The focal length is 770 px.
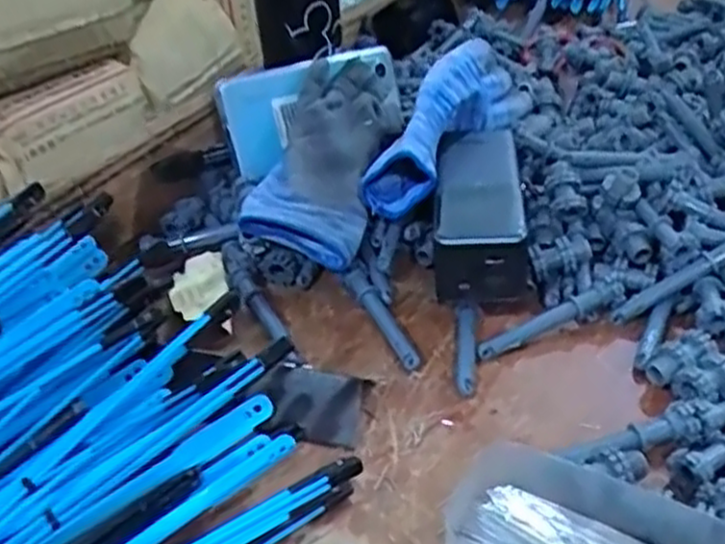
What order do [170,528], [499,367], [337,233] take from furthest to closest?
[337,233], [499,367], [170,528]

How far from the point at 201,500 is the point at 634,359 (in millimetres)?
250

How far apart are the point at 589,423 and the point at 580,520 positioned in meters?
0.069

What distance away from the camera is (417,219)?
20.64 inches

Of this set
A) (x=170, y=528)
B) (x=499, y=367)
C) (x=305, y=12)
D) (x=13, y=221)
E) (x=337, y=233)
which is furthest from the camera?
(x=305, y=12)

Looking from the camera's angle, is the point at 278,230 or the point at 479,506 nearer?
the point at 479,506

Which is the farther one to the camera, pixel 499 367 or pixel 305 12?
pixel 305 12

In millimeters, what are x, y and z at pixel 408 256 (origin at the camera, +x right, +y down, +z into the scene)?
(32, -11, 542)

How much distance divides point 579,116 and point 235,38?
1736 mm

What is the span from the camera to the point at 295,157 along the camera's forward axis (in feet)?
1.738

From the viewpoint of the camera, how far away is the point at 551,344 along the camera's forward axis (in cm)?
46.1

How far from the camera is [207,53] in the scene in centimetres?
208.4

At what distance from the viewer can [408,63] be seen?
30.17 inches

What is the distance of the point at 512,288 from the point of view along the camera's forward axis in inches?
17.83

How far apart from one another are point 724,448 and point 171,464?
0.855 feet

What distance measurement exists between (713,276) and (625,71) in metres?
0.247

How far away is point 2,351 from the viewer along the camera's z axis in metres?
0.351

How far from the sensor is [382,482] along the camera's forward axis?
0.385 meters

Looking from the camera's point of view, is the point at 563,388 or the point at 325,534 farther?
the point at 563,388

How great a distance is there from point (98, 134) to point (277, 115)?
4.885 feet

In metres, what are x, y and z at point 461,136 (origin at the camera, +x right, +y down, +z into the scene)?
(0.068, -0.093, 0.532)

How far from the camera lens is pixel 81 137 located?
6.151 feet

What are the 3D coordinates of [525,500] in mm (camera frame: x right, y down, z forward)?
(76, 106, 357)
